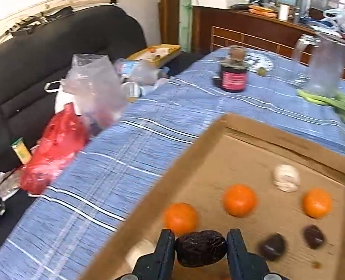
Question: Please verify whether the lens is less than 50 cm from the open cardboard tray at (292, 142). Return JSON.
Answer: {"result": true}

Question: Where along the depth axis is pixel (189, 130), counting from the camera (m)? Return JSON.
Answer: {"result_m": 0.335}

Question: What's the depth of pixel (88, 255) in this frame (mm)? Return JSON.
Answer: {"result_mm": 193}

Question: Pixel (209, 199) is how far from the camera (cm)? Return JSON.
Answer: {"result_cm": 23.9}

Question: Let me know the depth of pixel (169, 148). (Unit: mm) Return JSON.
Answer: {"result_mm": 312}

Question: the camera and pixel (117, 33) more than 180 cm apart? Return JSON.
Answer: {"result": false}

